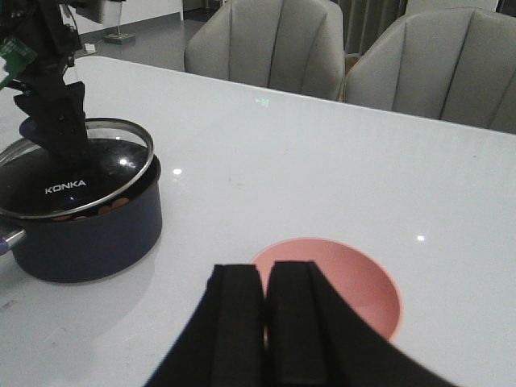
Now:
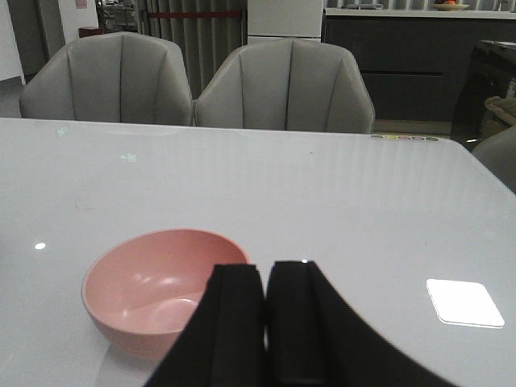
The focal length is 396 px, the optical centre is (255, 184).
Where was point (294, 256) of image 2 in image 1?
[440, 288]
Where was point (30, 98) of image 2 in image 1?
[193, 50]
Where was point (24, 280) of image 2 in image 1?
[185, 249]
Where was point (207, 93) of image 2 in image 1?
[362, 63]
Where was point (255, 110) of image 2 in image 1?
[410, 88]
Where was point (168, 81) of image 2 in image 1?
[323, 47]
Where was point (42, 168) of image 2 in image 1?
[202, 131]
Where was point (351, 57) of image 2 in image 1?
out of view
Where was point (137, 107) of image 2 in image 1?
[286, 69]
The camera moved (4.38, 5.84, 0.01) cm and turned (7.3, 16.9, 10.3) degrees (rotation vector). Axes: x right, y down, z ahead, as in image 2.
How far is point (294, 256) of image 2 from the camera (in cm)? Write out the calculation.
Same point in image 1: (440, 288)
Lens distortion: small
With the camera's turn undone = (440, 288) rotated by (-7.3, -16.9, -10.3) degrees = (335, 308)
Parallax in y = 308 − 256 = 52 px
Pixels from centre = 308 − 184 = 124 px
Depth = (focal length × move down − pixels from centre × move ahead) ÷ parallax = (396 × 5.84 − 124 × 0.01) ÷ 52 = (2312.64 − 1.24) ÷ 52 = 2311.4 ÷ 52 = 44.5 cm
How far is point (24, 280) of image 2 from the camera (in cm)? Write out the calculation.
Same point in image 1: (185, 249)
Lens distortion: small
With the camera's turn undone = (185, 249) rotated by (-7.3, -16.9, -10.3) degrees = (70, 336)
Parallax in y = 336 − 280 = 56 px
Pixels from centre = 336 − 184 = 152 px
Depth = (focal length × move down − pixels from centre × move ahead) ÷ parallax = (396 × 5.84 − 152 × 0.01) ÷ 56 = (2312.64 − 1.52) ÷ 56 = 2311.12 ÷ 56 = 41.3 cm
